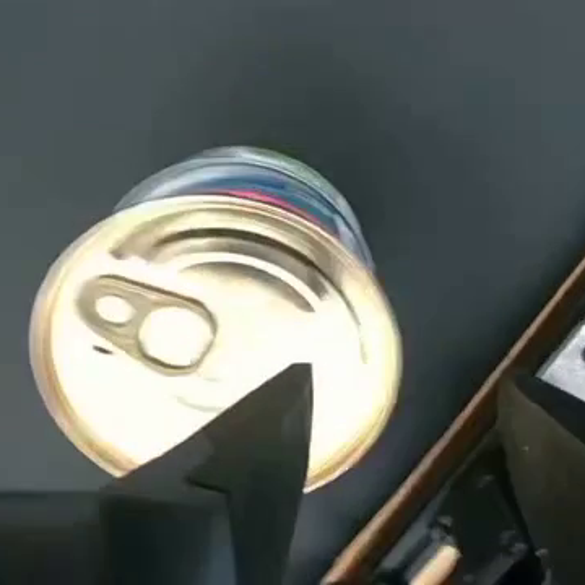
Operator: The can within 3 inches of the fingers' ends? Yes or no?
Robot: Yes.
